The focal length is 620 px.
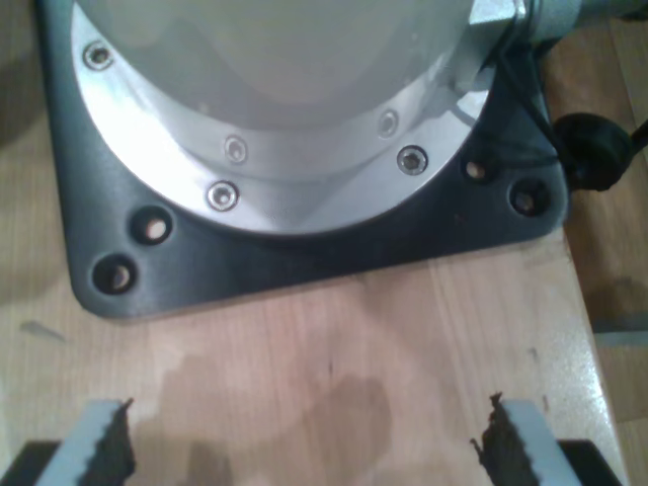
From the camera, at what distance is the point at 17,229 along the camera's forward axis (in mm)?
184

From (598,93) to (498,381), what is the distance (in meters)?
0.951

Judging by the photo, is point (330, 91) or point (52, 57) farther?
point (52, 57)

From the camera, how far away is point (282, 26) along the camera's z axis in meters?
0.100

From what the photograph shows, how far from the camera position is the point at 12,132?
0.621 feet

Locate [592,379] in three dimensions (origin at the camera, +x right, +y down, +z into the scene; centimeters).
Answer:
(7.8, 3.8, 18.2)

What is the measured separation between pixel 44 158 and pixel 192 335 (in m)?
0.070

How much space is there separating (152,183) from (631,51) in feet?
3.455

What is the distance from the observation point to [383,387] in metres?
0.180

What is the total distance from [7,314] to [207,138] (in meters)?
0.080

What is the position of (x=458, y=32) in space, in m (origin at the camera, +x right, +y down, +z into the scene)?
(0.030, -0.048, 0.139)

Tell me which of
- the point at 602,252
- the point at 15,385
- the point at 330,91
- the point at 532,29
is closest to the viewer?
the point at 330,91

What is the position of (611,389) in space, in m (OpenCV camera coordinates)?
(0.412, 0.204, 0.899)

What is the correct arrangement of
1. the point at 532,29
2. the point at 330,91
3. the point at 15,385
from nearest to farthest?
1. the point at 330,91
2. the point at 532,29
3. the point at 15,385

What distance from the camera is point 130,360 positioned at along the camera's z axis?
0.587 feet

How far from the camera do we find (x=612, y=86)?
3.296 feet

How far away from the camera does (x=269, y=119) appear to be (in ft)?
0.442

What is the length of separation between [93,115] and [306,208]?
65mm

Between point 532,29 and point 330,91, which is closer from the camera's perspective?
point 330,91

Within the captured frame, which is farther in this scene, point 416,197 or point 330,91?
point 416,197

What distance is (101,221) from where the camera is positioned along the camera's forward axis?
0.179 m

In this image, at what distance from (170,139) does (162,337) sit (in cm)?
5.7

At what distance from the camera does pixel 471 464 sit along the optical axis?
0.178 metres
